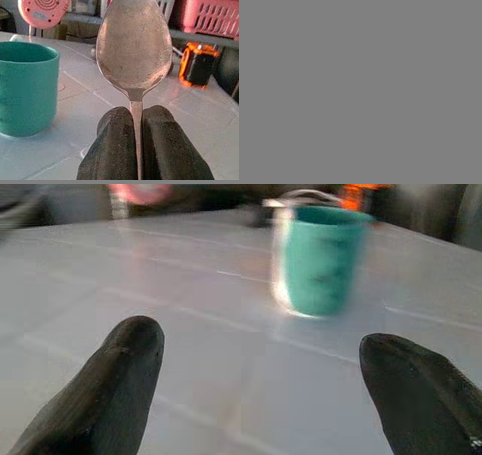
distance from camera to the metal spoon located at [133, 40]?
Looks like 12.4 centimetres.
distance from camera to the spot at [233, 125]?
Looks like 38.2 centimetres.
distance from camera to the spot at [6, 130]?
Looks like 24.5 centimetres.
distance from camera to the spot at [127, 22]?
Looks like 12.6 centimetres.
